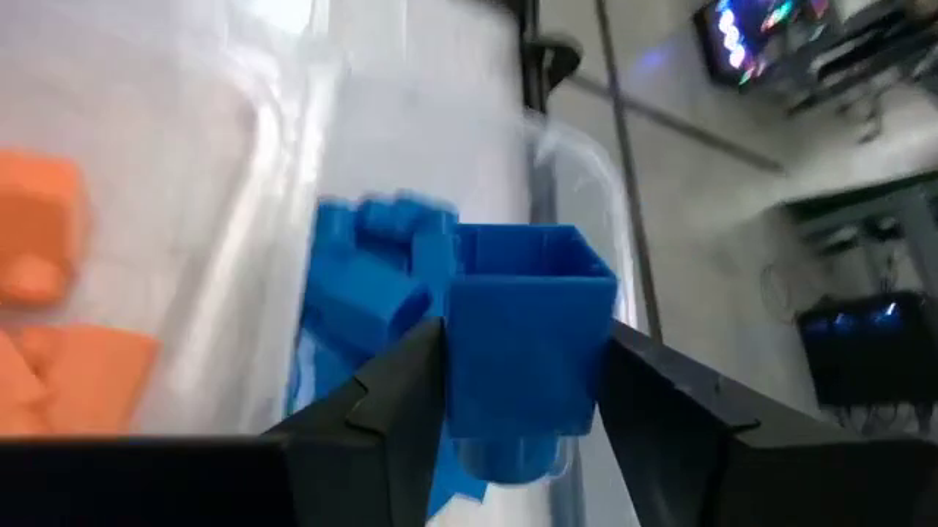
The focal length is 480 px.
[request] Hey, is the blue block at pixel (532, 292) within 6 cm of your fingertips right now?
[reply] Yes.
